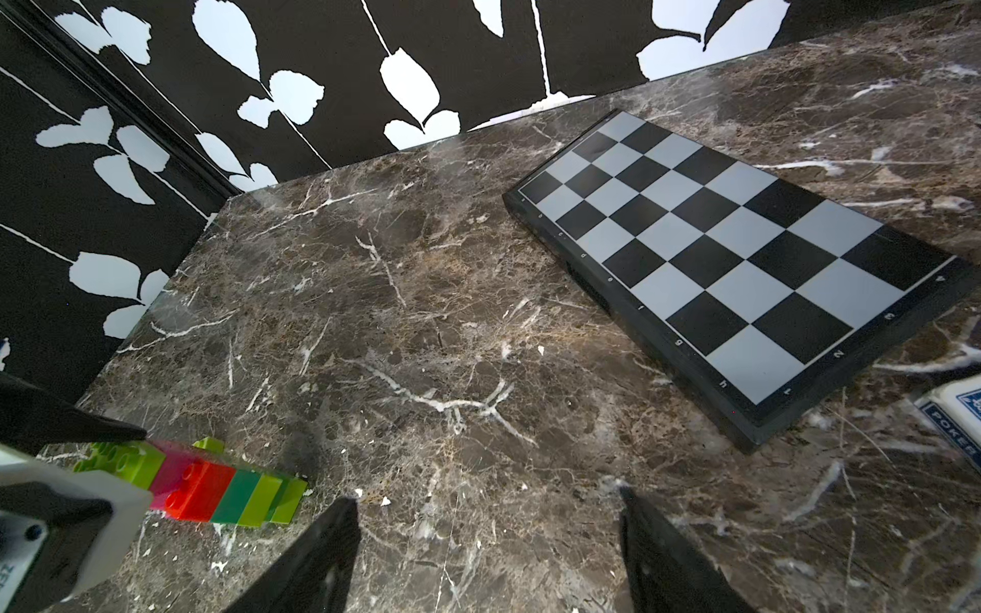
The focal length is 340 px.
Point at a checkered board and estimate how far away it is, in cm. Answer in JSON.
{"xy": [761, 286], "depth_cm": 21.2}
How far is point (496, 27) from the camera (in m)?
0.424
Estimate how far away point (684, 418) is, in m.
0.219
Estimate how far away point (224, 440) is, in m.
0.370
